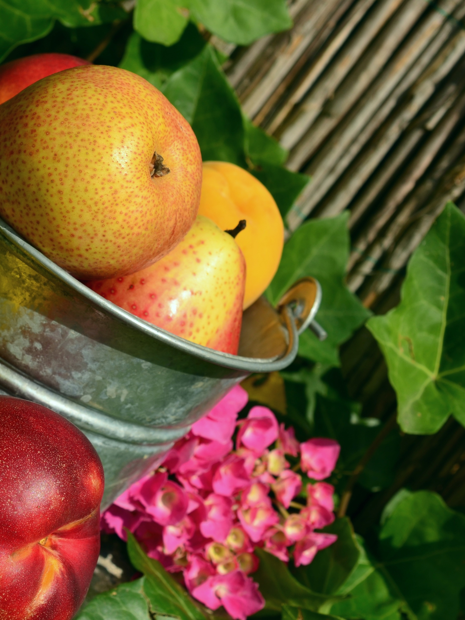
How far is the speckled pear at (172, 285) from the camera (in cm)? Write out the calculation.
Edge pixels: (88, 281), (234, 354)
True span ≈ 5.0 cm
Apparent span = sqrt((234 - 88)^2 + (354 - 281)^2) = 163 px
Focal length ≈ 1920 px
Distance = focal length * true span / apparent span = 1920 * 5.0 / 163 = 58.9 cm
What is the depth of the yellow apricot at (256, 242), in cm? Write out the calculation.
Edge pixels: (204, 161), (266, 287)
True span ≈ 4.6 cm
Apparent span = sqrt((266 - 204)^2 + (287 - 161)^2) = 140 px
Distance = focal length * true span / apparent span = 1920 * 4.6 / 140 = 63.1 cm
